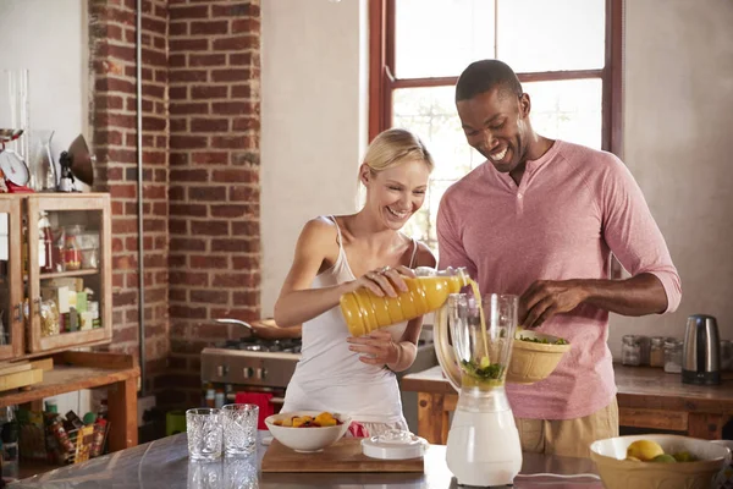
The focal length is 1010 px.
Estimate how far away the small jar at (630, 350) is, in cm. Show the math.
Opposite edges: (630, 334), (630, 366)
Real size ≈ 12.5 cm
Size in the image = 366 - 334 = 32 px
Distance = focal length × real size / size in the image = 1010 × 12.5 / 32 = 394.5 cm
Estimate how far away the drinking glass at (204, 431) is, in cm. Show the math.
Opposite edges: (204, 407), (204, 461)
Real size ≈ 11.3 cm
Size in the image = 461 - 407 = 54 px
Distance = focal length × real size / size in the image = 1010 × 11.3 / 54 = 211.4 cm
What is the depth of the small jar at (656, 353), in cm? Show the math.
Opposite edges: (657, 336), (656, 367)
Real size ≈ 12.3 cm
Size in the image = √((657 - 656)² + (367 - 336)²) = 31 px
Distance = focal length × real size / size in the image = 1010 × 12.3 / 31 = 400.7 cm
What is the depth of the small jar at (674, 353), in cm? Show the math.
Opposite edges: (672, 338), (672, 373)
Real size ≈ 13.8 cm
Size in the image = 373 - 338 = 35 px
Distance = focal length × real size / size in the image = 1010 × 13.8 / 35 = 398.2 cm
